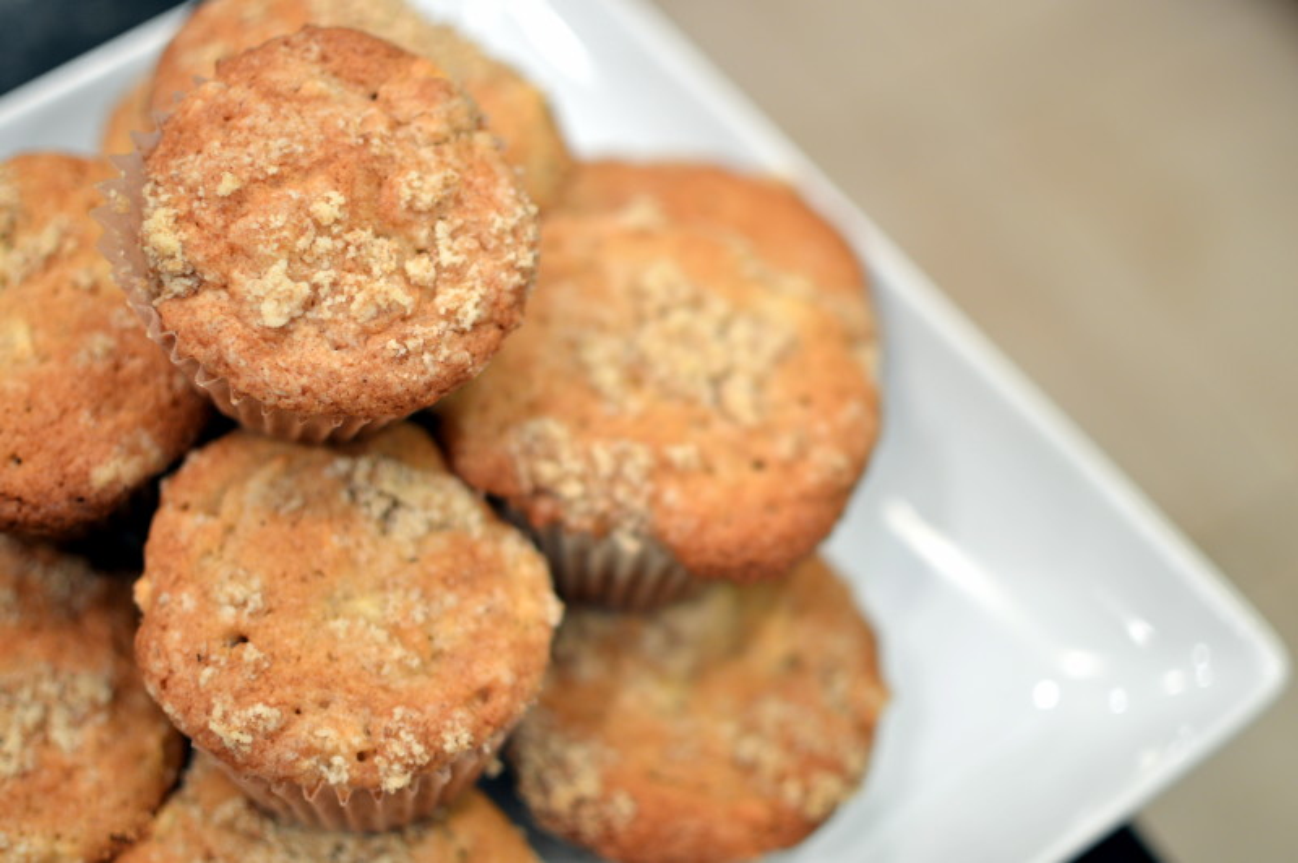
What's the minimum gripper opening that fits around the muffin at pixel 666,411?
7.5cm
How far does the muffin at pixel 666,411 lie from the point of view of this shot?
32.4cm
